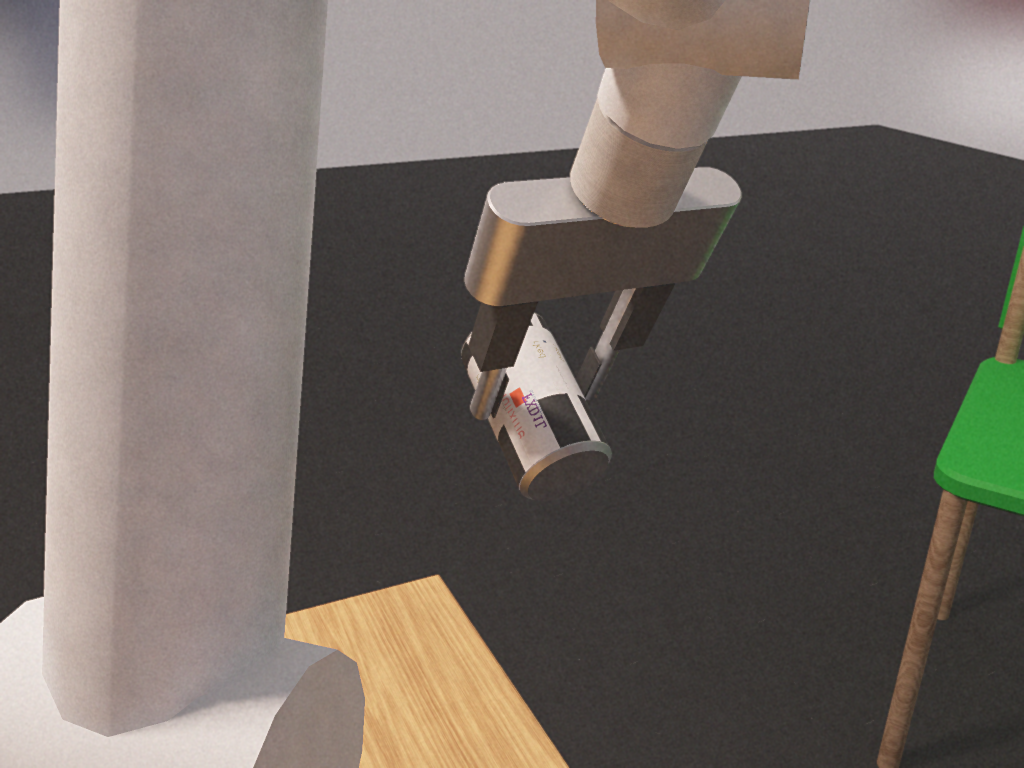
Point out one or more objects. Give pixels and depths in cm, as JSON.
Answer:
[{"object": "can", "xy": [545, 421], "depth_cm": 63.2}]

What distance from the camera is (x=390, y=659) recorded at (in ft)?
1.92

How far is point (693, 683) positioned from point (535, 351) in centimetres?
95.8

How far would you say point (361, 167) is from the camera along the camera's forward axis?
4.44 m

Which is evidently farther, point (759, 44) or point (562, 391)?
point (562, 391)

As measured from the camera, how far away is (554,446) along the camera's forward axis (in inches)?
24.48

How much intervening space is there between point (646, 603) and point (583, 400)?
1.05m

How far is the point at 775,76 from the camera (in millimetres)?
438

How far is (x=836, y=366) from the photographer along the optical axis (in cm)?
253.5

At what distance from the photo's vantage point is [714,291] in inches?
119.50

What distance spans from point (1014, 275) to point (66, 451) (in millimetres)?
1412

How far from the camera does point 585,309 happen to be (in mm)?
2867

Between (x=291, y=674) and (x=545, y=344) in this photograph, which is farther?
(x=545, y=344)

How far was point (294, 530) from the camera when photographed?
1.80 m

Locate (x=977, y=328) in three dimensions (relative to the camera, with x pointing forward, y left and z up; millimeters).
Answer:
(2802, -1330, 159)

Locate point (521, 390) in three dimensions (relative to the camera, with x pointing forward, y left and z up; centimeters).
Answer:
(64.7, -0.6, -0.4)

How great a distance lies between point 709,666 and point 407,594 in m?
0.98

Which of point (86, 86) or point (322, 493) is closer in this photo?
point (86, 86)
